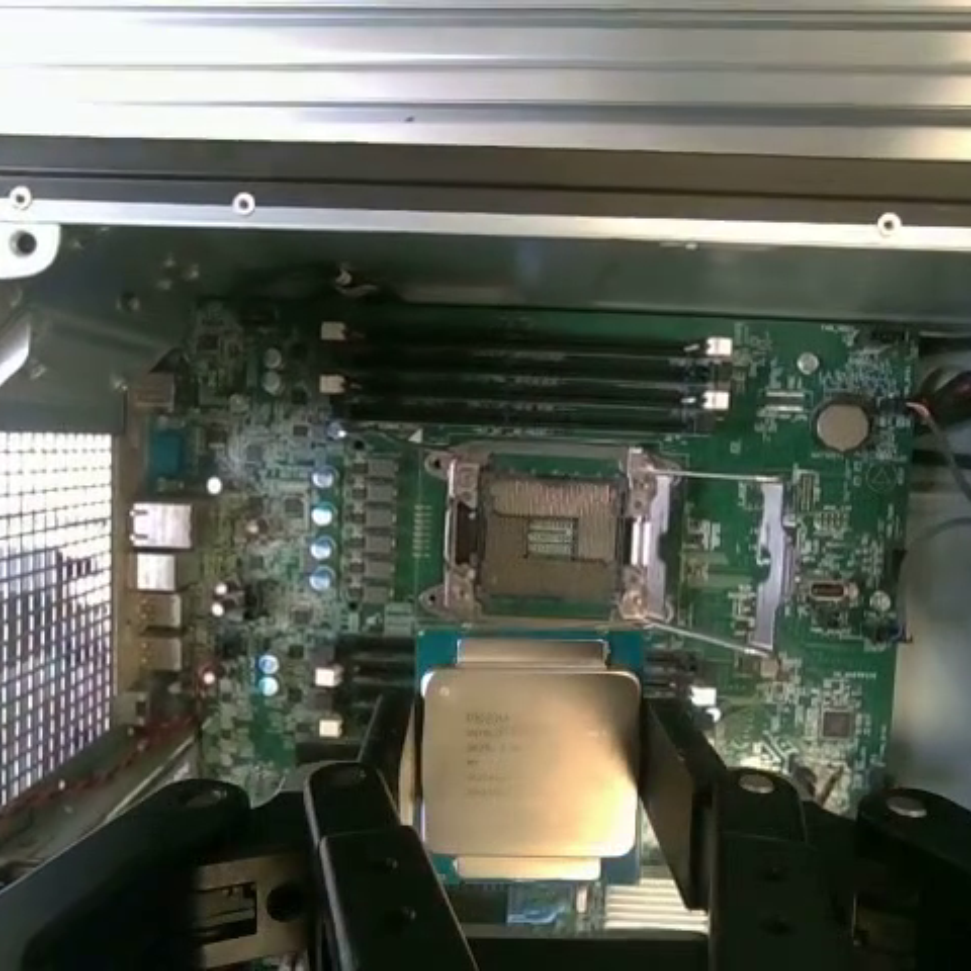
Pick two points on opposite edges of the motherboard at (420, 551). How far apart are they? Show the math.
Real span: about 30.1 cm
Edge pixels: (135, 546), (899, 562)
Span in the image = sqrt((899 - 135)^2 + (562 - 546)^2) = 764 px
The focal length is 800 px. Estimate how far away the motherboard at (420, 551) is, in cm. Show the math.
Distance = focal length * real span / span in the image = 800 * 30.1 / 764 = 31.5 cm
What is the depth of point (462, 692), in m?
0.14
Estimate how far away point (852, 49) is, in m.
0.16
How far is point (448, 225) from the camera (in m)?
0.17
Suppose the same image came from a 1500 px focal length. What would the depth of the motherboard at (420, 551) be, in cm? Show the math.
Distance = focal length * real span / span in the image = 1500 * 30.1 / 764 = 59.1 cm
